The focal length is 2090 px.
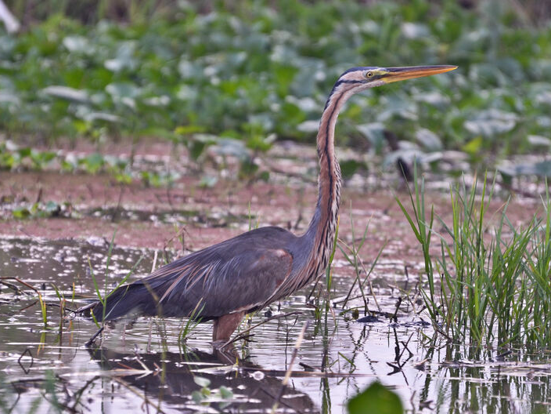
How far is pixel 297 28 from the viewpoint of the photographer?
27.9m

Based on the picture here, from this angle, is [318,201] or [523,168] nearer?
[318,201]

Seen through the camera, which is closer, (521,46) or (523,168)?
(523,168)

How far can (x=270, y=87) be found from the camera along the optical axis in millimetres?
22844

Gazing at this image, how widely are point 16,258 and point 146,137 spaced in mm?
9952

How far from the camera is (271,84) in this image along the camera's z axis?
23.2 m

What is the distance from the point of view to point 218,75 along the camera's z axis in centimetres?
2422

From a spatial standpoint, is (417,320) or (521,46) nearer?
(417,320)

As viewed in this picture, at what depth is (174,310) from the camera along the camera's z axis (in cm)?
957

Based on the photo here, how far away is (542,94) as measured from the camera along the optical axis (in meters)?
23.3

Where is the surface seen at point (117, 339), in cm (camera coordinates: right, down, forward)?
(-70, 59, 929)

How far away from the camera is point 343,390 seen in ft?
26.3

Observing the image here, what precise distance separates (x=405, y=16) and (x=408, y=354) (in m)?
19.9

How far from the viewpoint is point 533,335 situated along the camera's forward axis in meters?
9.39

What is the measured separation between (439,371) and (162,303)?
58.8 inches

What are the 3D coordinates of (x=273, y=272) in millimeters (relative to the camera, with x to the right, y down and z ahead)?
(-9, 293, 9391)

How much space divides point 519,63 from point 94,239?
1440 cm

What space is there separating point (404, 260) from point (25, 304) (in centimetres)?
354

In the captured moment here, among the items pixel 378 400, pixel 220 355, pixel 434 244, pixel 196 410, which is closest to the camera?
pixel 378 400

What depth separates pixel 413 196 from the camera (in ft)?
58.1

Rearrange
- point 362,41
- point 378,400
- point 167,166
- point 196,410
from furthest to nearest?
point 362,41 → point 167,166 → point 196,410 → point 378,400

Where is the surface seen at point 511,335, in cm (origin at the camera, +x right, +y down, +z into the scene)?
(105, 57, 930)

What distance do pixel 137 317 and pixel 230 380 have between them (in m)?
1.94
